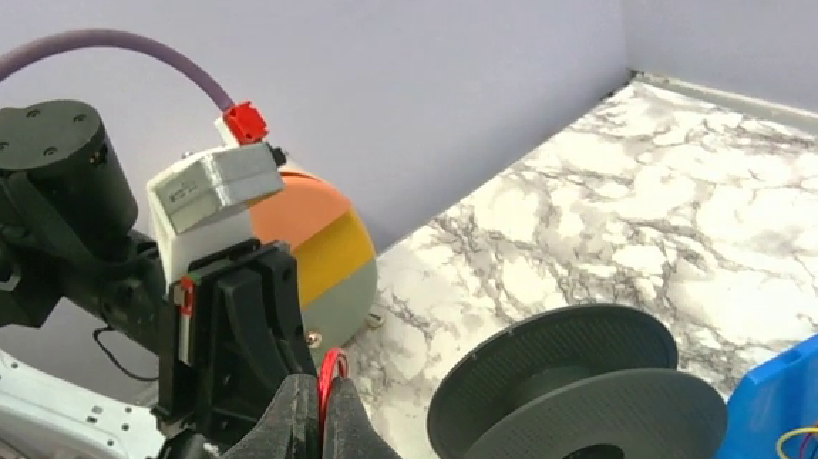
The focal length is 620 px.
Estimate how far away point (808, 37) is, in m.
0.66
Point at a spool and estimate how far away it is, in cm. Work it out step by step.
Location: (568, 415)
Edge pixels: (433, 400), (724, 404)
Apparent size = sqrt((724 - 433)^2 + (404 - 400)^2) = 291 px
Actual size: about 19.3 cm
Distance from the camera = focal length * actual size / apparent size = 620 * 19.3 / 291 = 41.1 cm
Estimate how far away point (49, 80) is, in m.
0.64
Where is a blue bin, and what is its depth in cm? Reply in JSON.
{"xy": [798, 375], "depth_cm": 42.1}
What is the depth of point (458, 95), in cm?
84.1
